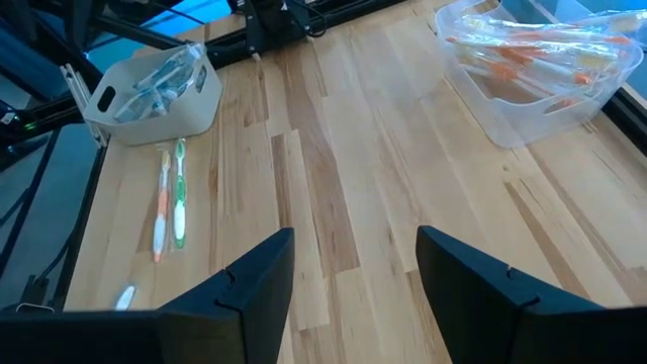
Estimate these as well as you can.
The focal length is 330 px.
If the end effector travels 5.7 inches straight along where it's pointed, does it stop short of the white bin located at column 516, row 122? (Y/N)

Y

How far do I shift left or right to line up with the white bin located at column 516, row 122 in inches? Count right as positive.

7.4

